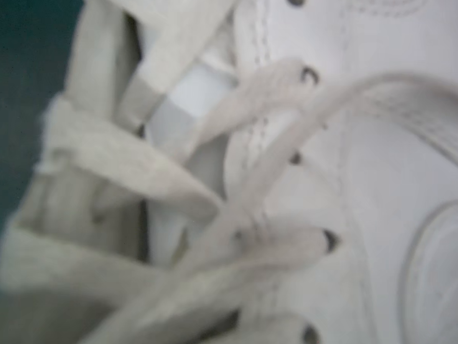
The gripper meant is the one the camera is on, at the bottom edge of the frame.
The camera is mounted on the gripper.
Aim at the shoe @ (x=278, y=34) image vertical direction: up
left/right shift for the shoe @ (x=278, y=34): right: 7 mm
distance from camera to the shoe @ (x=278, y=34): 58 mm
